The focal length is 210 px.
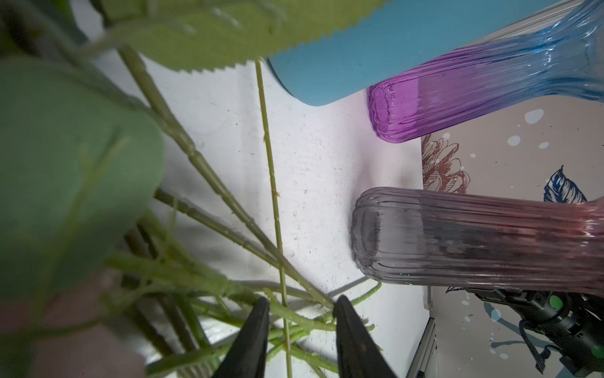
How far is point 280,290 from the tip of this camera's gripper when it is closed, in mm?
61

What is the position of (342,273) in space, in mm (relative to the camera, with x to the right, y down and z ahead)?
(44, 87, 222)

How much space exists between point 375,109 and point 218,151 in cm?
24.4

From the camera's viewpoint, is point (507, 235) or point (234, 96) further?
point (507, 235)

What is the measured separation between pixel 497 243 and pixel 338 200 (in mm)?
136

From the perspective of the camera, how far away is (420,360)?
17.93 inches

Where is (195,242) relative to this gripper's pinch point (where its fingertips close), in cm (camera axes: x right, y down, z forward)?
(-5.2, -2.4, 1.3)

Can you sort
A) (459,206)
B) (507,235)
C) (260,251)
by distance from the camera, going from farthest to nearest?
(459,206) → (507,235) → (260,251)

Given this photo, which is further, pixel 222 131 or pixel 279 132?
pixel 279 132

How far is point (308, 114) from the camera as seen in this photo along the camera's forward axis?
7.36 inches

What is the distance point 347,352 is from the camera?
0.073 metres

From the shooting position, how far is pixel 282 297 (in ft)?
0.493

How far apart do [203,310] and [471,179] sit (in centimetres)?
69.7

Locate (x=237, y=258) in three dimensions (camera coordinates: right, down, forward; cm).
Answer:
(-3.8, 4.1, 12.5)

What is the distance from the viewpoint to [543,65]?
0.678 ft

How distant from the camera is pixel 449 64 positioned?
248mm

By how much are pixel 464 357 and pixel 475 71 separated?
2.252 ft

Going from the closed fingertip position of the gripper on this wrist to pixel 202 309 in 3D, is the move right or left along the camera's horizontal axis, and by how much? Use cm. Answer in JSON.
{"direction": "left", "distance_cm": 4.7}

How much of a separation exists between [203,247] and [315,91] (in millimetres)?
121

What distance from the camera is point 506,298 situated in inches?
11.42

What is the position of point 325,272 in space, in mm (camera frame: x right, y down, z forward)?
(23, 76, 197)

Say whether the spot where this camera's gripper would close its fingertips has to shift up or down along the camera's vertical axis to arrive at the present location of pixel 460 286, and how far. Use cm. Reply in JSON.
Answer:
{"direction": "down", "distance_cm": 3.8}

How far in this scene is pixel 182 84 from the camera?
0.105 metres

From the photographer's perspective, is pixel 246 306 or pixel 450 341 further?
pixel 450 341

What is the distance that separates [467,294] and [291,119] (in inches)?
26.94

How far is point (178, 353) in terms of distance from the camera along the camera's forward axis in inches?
3.71

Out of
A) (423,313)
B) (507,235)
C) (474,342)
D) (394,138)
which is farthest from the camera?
(474,342)
